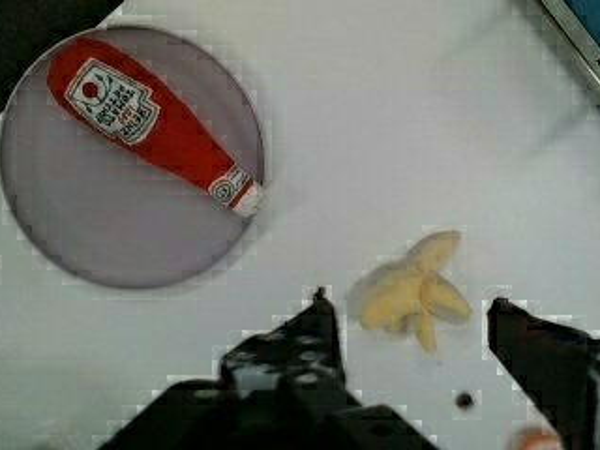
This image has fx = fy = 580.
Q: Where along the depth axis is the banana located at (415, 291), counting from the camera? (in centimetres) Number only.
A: 57.3
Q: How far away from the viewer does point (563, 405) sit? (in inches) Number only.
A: 5.4
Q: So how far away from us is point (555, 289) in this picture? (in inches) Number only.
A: 22.9
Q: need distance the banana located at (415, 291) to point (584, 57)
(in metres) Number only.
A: 0.280
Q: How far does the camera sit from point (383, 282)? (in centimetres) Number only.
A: 56.8
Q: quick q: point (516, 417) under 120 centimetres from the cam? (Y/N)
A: Y
